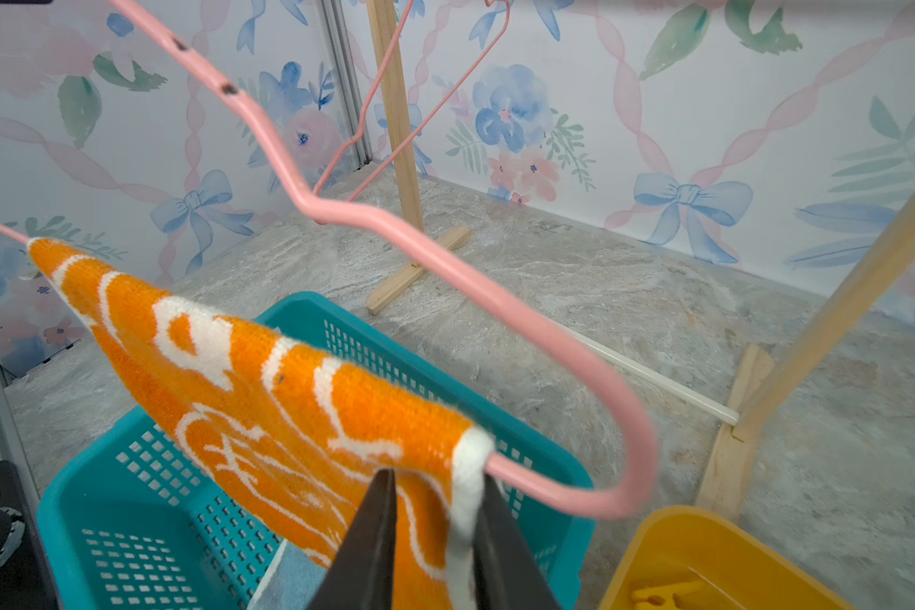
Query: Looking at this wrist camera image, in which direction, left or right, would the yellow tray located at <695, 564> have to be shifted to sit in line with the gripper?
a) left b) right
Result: a
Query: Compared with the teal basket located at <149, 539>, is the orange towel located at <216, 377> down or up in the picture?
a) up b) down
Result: a
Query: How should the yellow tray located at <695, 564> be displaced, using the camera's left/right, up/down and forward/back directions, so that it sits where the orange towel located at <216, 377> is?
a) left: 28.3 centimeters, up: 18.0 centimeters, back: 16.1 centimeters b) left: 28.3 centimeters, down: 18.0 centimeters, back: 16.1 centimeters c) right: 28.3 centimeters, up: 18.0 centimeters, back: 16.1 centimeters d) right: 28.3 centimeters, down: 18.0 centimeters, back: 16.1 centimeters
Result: a
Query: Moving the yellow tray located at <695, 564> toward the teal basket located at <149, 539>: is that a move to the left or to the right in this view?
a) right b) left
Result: b
